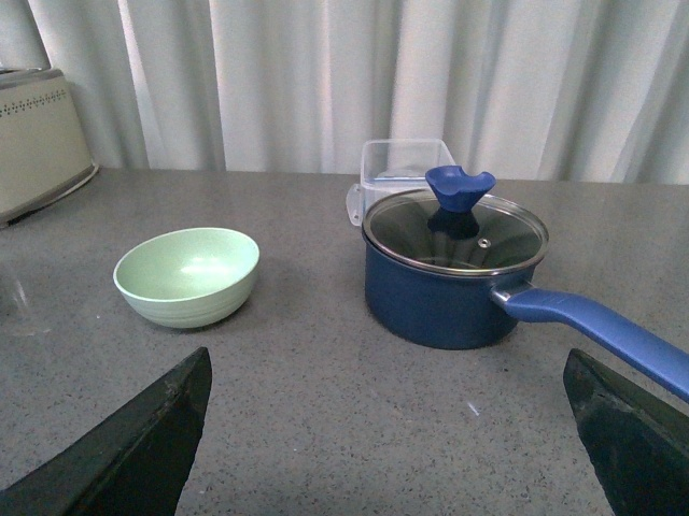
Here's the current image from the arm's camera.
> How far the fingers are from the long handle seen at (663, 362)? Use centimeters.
Approximately 22 cm
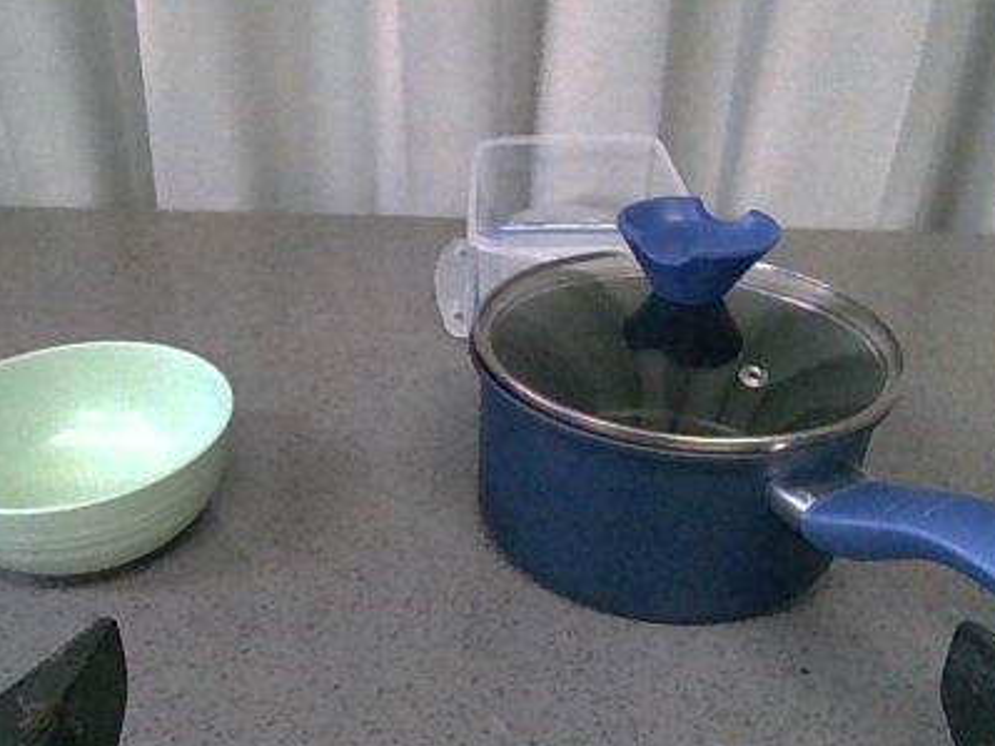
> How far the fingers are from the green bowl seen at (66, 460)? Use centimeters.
Approximately 40 cm
